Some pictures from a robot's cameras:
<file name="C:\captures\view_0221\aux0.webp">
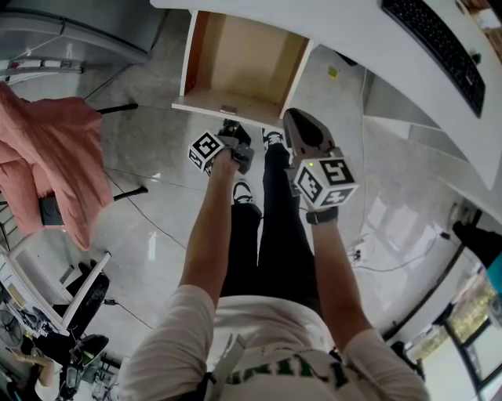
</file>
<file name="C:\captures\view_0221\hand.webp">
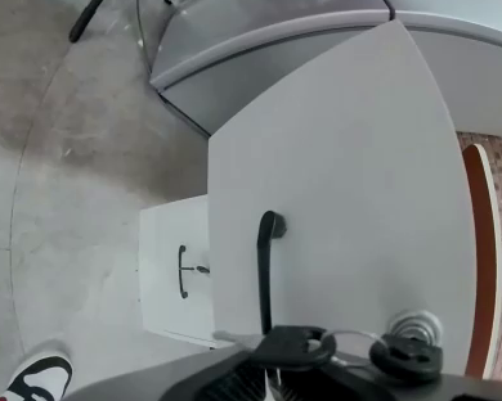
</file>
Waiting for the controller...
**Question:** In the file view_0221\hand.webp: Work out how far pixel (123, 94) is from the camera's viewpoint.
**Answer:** 503mm

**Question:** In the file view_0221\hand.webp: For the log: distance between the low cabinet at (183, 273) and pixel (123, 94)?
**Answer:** 525mm

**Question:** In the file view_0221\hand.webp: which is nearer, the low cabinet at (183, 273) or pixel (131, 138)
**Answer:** the low cabinet at (183, 273)

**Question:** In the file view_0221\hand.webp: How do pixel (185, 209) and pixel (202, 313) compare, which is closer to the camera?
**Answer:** pixel (202, 313)

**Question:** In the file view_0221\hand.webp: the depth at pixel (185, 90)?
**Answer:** 605mm

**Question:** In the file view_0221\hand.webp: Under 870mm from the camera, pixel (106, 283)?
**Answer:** yes

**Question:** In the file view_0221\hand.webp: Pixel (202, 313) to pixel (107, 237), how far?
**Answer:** 296mm

